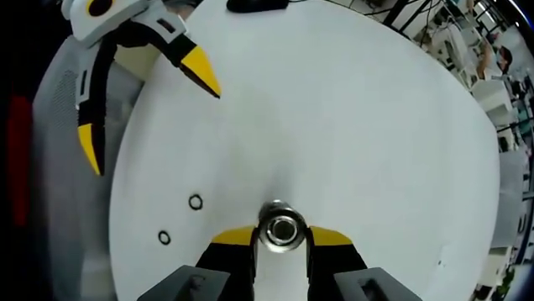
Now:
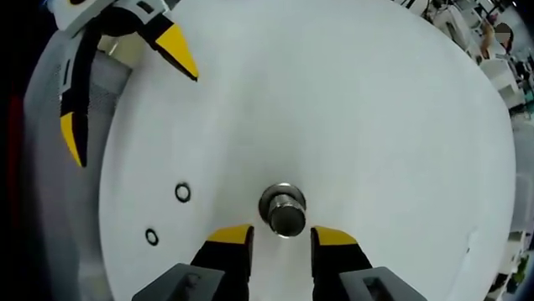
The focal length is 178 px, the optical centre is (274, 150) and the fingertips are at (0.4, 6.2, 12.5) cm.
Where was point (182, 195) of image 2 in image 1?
[195, 205]
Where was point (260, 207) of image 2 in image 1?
[261, 214]
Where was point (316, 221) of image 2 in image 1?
[310, 223]
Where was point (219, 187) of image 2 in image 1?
[226, 195]
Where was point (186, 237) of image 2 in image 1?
[195, 237]
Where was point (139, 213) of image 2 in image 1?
[152, 216]
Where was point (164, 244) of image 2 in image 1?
[176, 243]
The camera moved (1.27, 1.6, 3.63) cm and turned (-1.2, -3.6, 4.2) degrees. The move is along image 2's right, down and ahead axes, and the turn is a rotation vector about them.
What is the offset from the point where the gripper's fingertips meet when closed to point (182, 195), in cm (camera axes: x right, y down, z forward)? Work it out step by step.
In image 1: (195, 205)
Lens distortion: too large to triangulate
Depth ≈ 14.7 cm
Right of the camera ≈ -8.6 cm
Down from the camera ≈ 4.3 cm
Offset = (right, down, depth) - fingertips = (-8.6, 4.3, 14.7) - (0.4, 6.2, 12.5) = (-9.0, -1.9, 2.2) cm
If I closed now, would that point be between the fingertips? no
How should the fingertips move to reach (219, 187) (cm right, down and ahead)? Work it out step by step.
In image 1: (226, 195)
Lens distortion: small
Without the rotation = (226, 195) rotated by (1.2, 3.6, -4.2) degrees = (241, 193)
Shift in x = 241 - 219 = 22 px
Pixels from centre = 241 - 274 = -33 px
Depth = (focal length · move right - pixels from centre · move ahead) / shift = (178 · 1.27 - (-33) · 3.63) / 22 = (226.06 - (-119.79)) / 22 = 345.85 / 22 = 15.7 cm
Right of the camera ≈ -5.1 cm
Down from the camera ≈ 3.5 cm
Offset = (right, down, depth) - fingertips = (-5.1, 3.5, 15.7) - (0.4, 6.2, 12.5) = (-5.5, -2.7, 3.2) cm
If I closed now, would that point be between the fingertips? no
